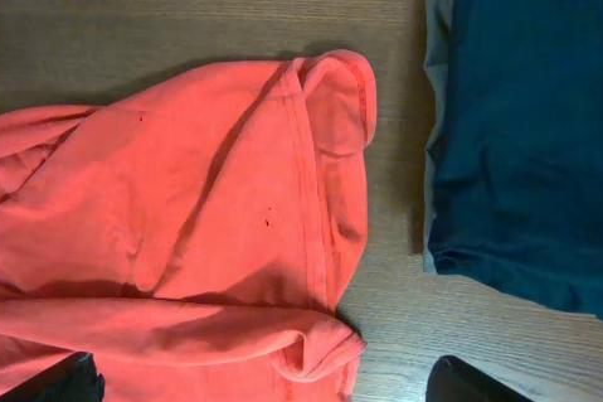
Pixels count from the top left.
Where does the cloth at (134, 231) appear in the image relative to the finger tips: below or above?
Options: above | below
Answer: above
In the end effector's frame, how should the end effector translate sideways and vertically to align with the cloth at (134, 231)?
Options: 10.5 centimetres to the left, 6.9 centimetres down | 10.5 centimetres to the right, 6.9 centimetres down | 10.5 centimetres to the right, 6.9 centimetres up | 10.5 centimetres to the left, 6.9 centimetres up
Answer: 10.5 centimetres to the left, 6.9 centimetres down
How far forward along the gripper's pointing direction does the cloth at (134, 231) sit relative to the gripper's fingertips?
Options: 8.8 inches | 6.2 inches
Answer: 8.8 inches
